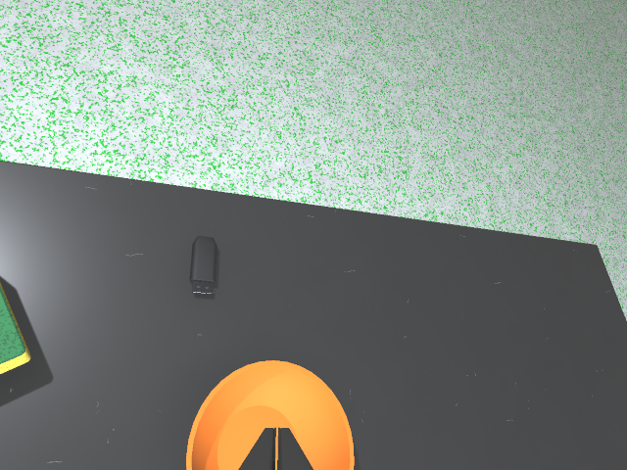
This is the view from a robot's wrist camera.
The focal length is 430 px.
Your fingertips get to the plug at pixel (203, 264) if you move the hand 5.8 cm left, 0.1 cm up and 17.6 cm forward.
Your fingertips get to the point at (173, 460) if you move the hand 6.8 cm left, 10.0 cm down and 9.3 cm forward.
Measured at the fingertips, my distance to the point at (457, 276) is 33.1 cm.
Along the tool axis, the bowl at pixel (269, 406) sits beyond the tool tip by 13.0 cm.
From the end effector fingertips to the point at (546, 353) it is 39.4 cm.
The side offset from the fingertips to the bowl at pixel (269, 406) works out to 0.8 cm left.
